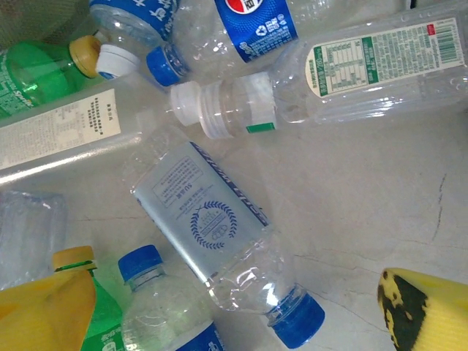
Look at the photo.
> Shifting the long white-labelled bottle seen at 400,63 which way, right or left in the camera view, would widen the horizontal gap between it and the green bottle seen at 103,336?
Right.
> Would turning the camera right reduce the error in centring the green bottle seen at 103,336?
No.
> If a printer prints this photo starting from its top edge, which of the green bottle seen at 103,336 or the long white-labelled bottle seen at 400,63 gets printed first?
The long white-labelled bottle.
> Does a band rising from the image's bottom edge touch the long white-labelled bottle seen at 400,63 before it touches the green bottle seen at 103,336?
No.
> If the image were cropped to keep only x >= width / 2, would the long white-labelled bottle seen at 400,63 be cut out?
No.
